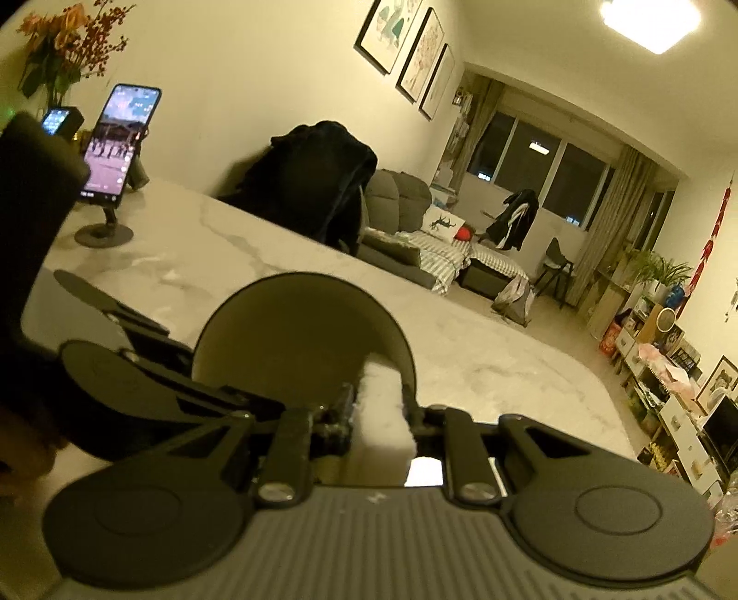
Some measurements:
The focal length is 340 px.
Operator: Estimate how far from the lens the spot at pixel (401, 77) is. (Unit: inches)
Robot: 76.0 in
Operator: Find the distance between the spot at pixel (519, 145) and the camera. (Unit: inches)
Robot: 154.1 in
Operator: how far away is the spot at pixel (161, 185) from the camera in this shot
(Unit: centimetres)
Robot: 63.7 cm
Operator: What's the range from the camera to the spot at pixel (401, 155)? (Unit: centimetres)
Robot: 272.0 cm
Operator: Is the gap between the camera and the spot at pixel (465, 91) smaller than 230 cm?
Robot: no
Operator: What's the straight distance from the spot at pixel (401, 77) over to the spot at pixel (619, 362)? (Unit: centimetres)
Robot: 309.9 cm
